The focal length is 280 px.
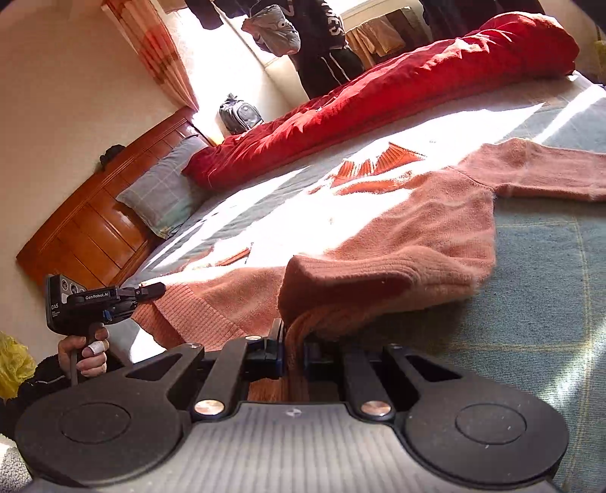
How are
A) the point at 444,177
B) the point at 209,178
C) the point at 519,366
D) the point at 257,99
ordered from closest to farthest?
the point at 519,366, the point at 444,177, the point at 209,178, the point at 257,99

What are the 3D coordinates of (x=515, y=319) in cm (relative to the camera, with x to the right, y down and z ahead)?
(20.1, 5.3, 19.3)

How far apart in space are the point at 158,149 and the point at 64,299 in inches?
59.30

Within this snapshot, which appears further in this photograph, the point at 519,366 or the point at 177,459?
the point at 519,366

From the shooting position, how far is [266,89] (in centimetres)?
244.0

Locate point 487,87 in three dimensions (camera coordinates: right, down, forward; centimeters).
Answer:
(52.3, -47.0, 51.7)

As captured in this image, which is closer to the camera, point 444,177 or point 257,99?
point 444,177

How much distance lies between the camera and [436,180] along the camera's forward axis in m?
0.352

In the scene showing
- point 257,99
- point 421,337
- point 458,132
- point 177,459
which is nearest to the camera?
point 177,459

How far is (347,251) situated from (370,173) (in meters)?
0.236

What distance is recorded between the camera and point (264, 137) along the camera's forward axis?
1219mm

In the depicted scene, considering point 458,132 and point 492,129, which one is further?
point 458,132

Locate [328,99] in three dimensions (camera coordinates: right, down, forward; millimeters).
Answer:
(153, -715, 1098)

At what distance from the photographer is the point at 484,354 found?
0.194m

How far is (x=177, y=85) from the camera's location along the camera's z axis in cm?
157.0

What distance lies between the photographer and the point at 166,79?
1.523 metres

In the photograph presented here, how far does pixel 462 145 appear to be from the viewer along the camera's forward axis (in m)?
0.421

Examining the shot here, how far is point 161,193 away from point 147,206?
10.6 centimetres

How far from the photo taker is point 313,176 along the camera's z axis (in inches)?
30.01

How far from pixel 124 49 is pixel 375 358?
2355 mm

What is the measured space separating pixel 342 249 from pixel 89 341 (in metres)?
0.398

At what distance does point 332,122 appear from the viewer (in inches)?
32.84

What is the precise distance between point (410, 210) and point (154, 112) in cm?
187.7
